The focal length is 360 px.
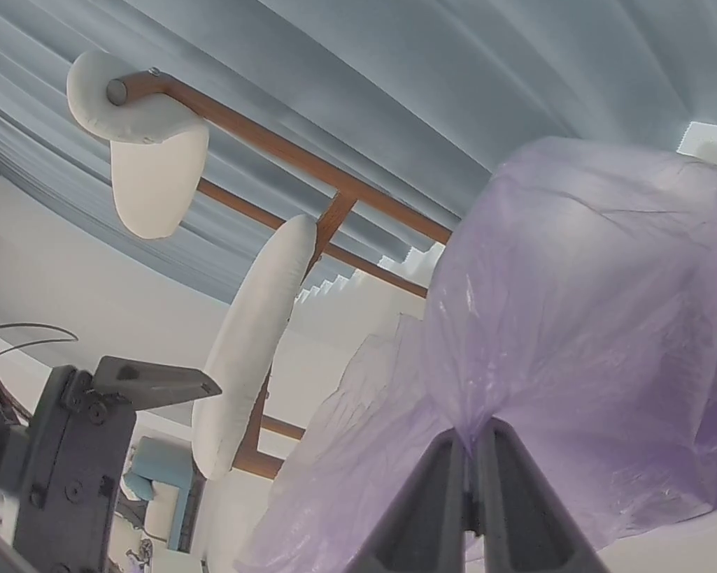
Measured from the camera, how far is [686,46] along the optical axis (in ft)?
0.820

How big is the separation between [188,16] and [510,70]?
52.9 cm

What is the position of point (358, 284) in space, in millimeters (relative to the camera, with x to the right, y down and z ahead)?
(-1, -8, 1416)

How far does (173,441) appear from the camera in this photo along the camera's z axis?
10.748 feet

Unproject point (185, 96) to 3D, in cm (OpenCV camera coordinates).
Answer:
(-23.4, -23.0, 42.7)

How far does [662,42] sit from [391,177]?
515mm

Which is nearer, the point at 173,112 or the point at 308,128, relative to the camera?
the point at 173,112

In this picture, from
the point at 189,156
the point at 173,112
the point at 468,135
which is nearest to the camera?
the point at 173,112

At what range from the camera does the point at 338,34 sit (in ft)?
1.376

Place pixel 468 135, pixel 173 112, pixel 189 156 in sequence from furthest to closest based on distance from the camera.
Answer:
pixel 189 156 > pixel 468 135 > pixel 173 112

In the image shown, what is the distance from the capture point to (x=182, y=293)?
3081 millimetres

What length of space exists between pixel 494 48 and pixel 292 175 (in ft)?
1.852

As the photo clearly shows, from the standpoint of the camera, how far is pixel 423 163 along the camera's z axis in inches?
25.00

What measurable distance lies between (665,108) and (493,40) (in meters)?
0.279

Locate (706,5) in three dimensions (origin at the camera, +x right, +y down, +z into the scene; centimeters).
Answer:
(31.8, -27.9, 17.3)

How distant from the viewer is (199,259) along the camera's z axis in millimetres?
2087

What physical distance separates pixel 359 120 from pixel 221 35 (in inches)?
10.70

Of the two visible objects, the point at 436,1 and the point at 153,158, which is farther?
the point at 153,158

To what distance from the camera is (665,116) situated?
35.6 cm

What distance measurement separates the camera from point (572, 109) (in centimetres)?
41.6

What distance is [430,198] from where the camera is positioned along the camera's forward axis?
0.694 meters

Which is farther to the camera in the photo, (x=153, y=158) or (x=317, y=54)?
(x=153, y=158)

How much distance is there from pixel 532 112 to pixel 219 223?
1.263 metres
